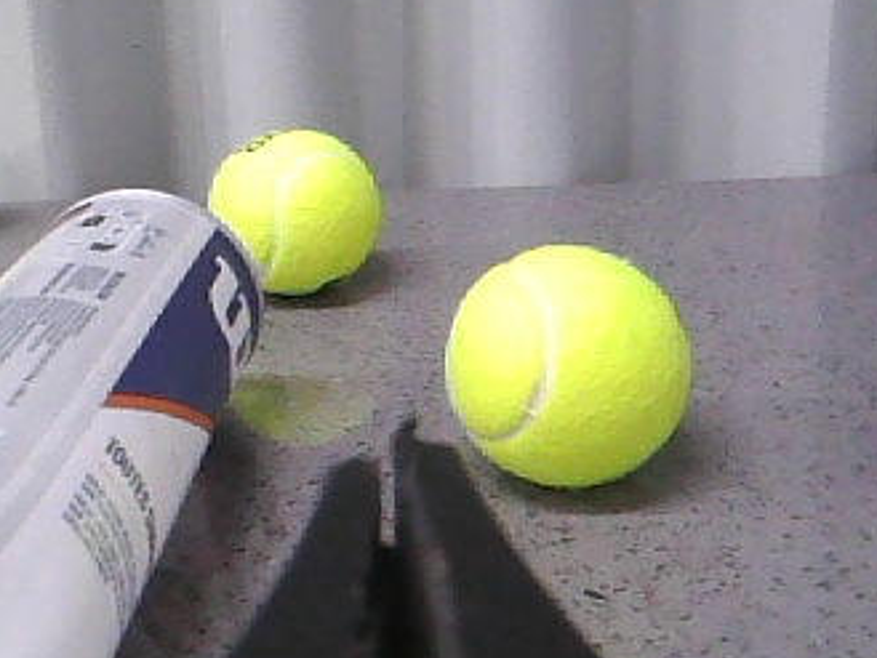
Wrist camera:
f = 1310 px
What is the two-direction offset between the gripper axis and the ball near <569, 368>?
Go 46mm to the right and 89mm down.

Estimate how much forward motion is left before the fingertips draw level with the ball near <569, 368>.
Around 200mm forward.

